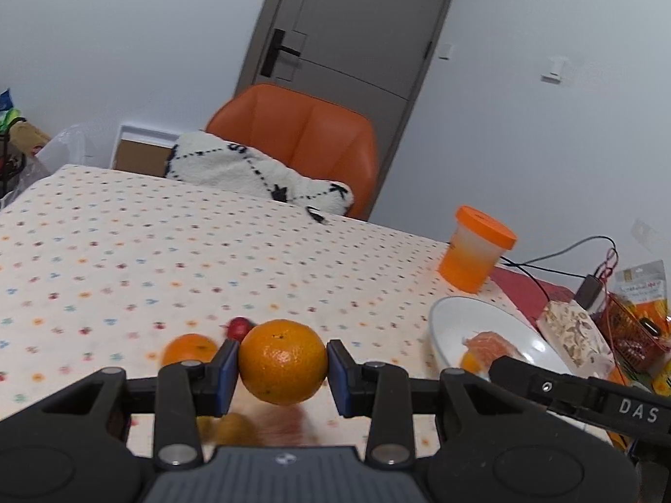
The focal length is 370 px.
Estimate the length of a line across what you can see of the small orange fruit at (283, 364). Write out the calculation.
Actual size ≈ 3.4 cm
Edges: (283, 319), (283, 405)
Size in the image = 405 - 319 = 86 px
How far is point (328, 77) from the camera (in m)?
1.553
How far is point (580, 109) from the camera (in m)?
0.763
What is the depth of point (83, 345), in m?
0.212
